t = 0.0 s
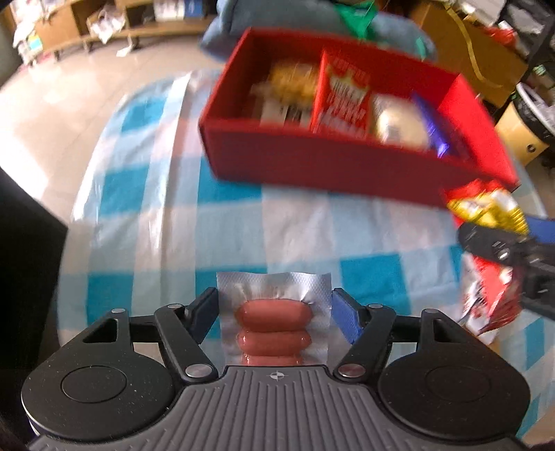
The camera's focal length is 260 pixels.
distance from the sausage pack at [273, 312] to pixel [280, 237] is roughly 7.9 cm
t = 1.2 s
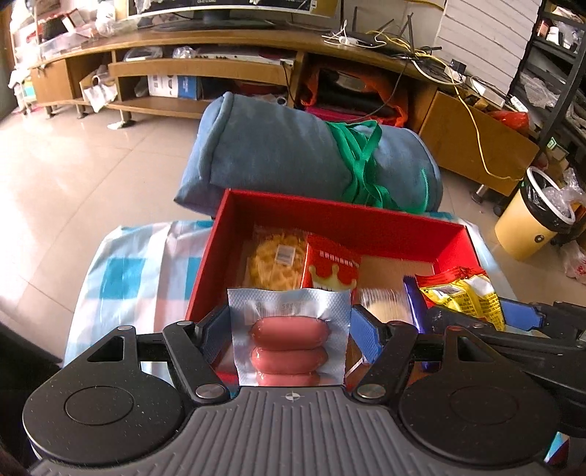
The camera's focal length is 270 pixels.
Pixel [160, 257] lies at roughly 28.5 cm from the camera.
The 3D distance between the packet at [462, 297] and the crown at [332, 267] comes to 11.8 cm.
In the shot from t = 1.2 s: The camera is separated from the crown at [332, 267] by 24.1 cm.
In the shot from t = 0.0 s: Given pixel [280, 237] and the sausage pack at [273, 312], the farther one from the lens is pixel [280, 237].
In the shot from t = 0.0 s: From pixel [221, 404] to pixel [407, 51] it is 45.5 cm.
